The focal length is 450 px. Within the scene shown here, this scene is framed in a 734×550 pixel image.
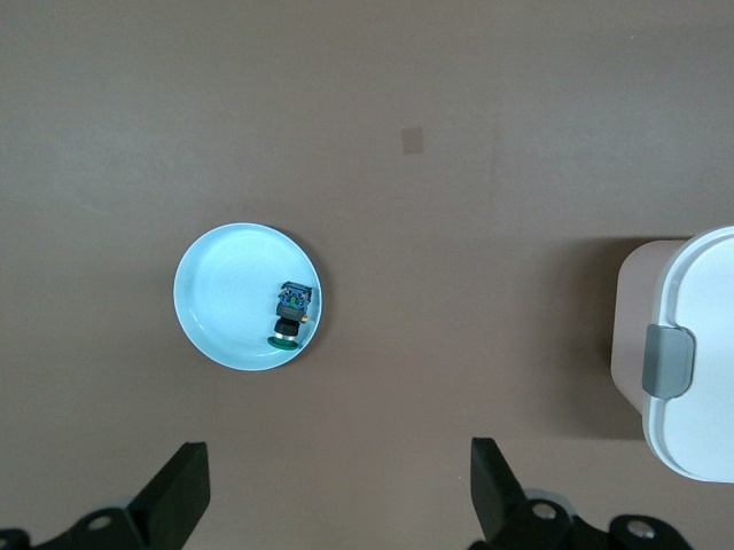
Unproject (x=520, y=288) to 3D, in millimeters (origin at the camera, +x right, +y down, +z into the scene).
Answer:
(180, 10, 534)

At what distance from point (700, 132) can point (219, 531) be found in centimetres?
78.7

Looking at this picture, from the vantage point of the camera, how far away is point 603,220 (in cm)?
51.4

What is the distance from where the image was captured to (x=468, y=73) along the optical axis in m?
0.499

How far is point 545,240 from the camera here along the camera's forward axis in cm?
52.2

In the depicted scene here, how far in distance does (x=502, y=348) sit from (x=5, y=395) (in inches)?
26.40

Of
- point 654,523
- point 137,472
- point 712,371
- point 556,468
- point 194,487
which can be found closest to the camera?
point 654,523

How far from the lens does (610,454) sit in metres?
0.560

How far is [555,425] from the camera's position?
0.558m

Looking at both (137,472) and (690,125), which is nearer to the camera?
(690,125)

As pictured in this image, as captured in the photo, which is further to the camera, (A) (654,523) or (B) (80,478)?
(B) (80,478)

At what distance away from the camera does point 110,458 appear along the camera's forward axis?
24.01 inches

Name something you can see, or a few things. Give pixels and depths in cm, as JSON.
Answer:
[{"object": "box", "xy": [689, 344], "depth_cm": 37.8}]

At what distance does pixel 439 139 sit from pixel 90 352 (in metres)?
0.527

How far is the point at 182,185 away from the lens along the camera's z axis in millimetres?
542

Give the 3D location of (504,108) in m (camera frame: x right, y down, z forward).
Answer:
(0.151, -0.195, 0.502)

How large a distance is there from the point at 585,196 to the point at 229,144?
1.384ft

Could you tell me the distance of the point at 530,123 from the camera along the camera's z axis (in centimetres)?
50.2
